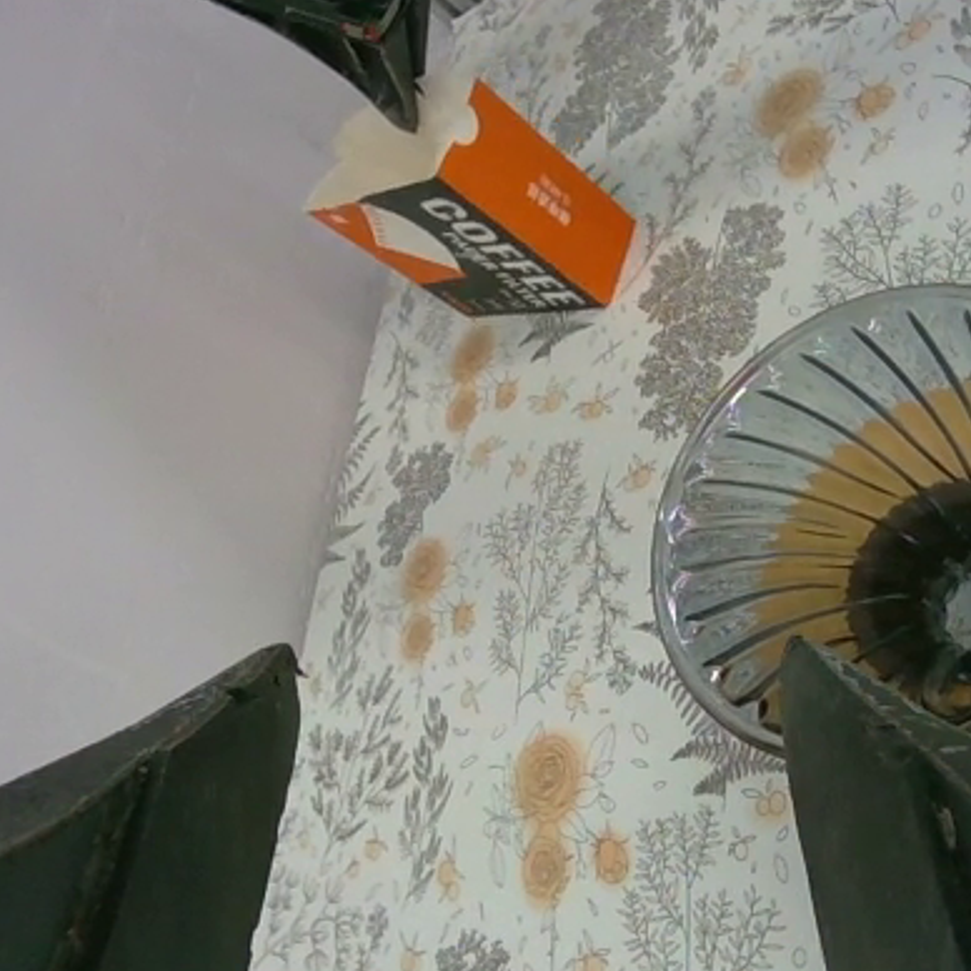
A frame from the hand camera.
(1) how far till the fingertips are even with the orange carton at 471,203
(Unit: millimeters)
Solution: 364
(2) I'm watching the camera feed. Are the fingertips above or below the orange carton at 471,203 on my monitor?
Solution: below
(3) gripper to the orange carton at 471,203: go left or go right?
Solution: left
